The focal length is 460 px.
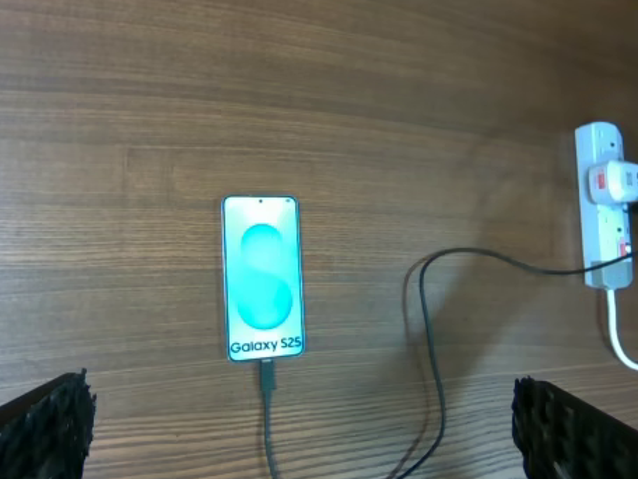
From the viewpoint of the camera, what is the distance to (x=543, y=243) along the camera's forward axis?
0.54 meters

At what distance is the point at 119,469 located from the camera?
355mm

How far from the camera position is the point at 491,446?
1.593ft

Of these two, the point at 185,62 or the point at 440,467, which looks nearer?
the point at 185,62

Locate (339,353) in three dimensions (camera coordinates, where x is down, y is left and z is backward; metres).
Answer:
(0.109, -0.019, -0.434)

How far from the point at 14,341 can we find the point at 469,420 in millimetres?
431

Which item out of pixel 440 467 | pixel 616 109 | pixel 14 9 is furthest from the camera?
pixel 616 109

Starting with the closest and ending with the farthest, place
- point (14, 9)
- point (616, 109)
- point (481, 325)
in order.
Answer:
point (14, 9) → point (481, 325) → point (616, 109)

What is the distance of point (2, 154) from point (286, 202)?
233 millimetres

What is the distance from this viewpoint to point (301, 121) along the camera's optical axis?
44.7 cm

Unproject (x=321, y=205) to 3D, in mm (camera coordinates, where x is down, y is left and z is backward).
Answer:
(-34, -2, -444)

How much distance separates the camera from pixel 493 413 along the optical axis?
49.0cm

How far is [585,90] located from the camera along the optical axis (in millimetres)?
603

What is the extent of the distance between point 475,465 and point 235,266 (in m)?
0.33

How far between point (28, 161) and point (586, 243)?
1.985ft

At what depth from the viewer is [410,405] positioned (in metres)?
0.46

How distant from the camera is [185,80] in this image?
1.345ft

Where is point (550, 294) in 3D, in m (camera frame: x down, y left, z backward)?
(0.065, -0.274, -0.539)

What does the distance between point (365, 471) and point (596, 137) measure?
18.73 inches

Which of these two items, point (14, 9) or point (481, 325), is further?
point (481, 325)

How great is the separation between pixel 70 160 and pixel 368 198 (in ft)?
0.90

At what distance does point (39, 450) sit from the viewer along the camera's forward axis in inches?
3.07

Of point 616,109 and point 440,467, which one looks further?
point 616,109
